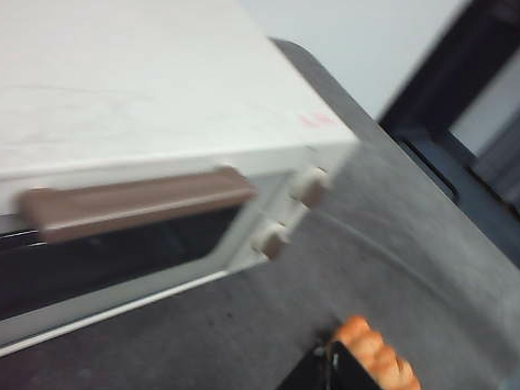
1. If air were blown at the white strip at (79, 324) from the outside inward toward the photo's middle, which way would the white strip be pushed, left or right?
right
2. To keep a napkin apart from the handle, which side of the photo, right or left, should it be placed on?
right
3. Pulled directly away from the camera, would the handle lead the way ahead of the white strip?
no
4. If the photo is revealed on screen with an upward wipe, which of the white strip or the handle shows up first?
the white strip
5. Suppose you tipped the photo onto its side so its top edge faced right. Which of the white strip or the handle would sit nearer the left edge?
the white strip
